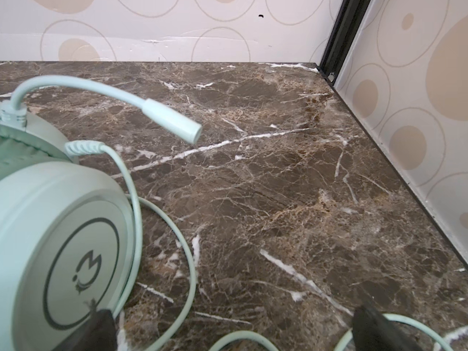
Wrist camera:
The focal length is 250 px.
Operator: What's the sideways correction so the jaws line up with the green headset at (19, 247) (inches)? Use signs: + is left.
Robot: 3.1
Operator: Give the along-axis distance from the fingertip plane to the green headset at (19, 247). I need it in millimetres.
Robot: 10
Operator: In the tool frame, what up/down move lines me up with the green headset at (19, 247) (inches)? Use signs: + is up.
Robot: 1.0
